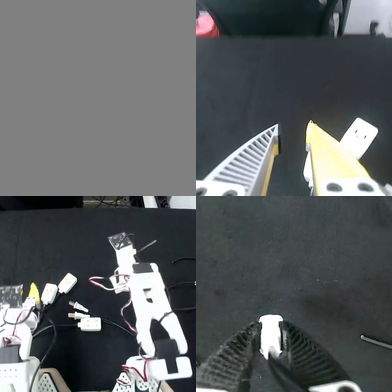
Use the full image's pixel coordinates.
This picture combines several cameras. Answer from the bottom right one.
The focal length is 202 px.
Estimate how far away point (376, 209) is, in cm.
17.0
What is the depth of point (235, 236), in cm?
17.0
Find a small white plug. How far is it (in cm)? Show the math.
Pixel: (271, 332)
Endpoints: (260, 337), (280, 336)
Apparent span = sqrt((280 - 260)**2 + (337 - 336)**2) = 20 px
Real span ~ 1.2 cm
Distance = focal length * real span / apparent span = 202 * 1.2 / 20 = 12.1 cm
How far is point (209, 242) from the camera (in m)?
0.17
